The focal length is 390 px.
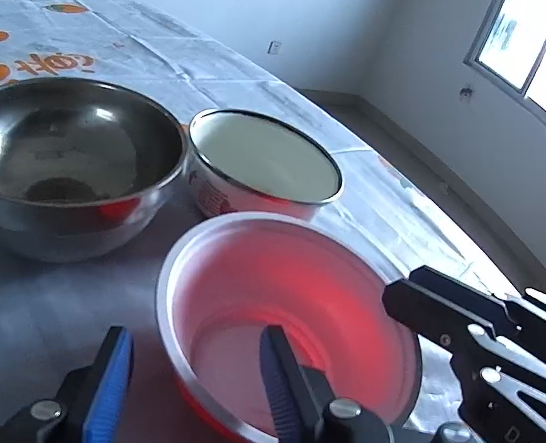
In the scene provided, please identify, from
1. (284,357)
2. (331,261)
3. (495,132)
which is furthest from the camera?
(495,132)

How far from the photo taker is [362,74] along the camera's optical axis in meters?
3.247

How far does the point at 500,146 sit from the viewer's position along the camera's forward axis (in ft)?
8.742

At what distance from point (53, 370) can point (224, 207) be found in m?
0.128

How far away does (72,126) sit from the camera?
0.200 m

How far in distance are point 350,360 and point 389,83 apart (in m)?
3.434

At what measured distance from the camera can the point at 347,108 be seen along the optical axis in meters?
3.370

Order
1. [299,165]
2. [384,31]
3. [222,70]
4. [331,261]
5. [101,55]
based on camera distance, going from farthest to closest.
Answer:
[384,31], [222,70], [101,55], [299,165], [331,261]

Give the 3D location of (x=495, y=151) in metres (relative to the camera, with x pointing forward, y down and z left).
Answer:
(2.701, -0.564, -1.827)

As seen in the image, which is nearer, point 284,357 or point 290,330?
point 284,357

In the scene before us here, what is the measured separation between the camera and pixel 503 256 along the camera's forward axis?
2517 millimetres

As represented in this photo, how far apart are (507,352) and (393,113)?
3436 mm

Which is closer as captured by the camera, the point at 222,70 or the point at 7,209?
the point at 7,209

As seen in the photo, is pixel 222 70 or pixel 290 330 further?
pixel 222 70

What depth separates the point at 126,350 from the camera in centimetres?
10.1

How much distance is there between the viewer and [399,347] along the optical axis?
6.34 inches

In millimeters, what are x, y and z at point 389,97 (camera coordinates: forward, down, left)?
(3218, -1099, -1076)

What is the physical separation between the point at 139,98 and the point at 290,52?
264.4cm

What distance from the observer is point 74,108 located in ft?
0.661

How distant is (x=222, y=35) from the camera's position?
84.62 inches

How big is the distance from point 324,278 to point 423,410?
10.6 centimetres

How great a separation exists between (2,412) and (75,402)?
0.264ft

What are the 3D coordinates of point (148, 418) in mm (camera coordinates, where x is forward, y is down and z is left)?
(137, 82, 48)
